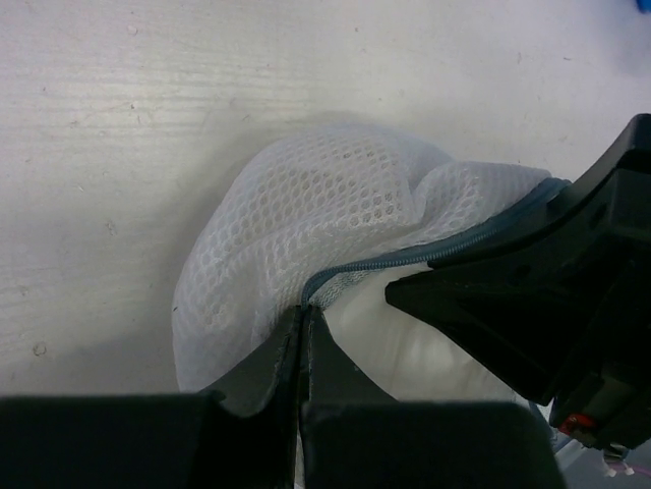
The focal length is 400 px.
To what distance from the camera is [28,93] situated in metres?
0.123

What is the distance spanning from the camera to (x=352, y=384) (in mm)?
79

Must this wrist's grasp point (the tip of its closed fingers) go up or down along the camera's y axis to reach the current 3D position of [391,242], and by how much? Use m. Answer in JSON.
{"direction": "up", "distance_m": 0.026}

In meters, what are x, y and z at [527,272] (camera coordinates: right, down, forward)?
(0.062, 0.008, 0.126)

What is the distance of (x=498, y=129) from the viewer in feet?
0.849

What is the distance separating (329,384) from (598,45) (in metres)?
0.372

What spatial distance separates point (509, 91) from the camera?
0.259 metres

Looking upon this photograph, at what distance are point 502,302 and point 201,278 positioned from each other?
0.106m

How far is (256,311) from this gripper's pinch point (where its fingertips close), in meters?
0.024

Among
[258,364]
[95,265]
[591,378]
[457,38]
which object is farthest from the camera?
[457,38]

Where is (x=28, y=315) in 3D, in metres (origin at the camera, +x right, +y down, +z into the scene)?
(-0.101, 0.022, 0.131)

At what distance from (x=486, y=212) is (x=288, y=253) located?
7.0cm

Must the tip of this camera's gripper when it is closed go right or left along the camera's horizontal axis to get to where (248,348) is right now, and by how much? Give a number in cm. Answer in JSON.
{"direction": "left", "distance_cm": 2.0}

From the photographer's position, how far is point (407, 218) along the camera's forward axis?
0.439 ft

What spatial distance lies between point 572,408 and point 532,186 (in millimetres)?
78

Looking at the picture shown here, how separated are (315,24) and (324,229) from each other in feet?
0.338

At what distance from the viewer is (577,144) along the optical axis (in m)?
0.318

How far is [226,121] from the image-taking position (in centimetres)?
15.9

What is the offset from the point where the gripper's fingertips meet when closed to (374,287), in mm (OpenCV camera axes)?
(29, -5, 50)

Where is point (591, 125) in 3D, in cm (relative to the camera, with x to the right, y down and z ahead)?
(21.7, -10.2, 32.7)

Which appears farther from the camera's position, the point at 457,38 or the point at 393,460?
the point at 457,38

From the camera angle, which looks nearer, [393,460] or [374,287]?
[393,460]

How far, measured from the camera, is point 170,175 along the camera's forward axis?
5.89 inches

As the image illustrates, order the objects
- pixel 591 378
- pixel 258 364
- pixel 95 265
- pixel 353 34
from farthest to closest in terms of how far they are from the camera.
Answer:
pixel 353 34, pixel 95 265, pixel 591 378, pixel 258 364

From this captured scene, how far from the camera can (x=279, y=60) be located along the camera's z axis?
0.168 m

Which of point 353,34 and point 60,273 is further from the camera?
point 353,34
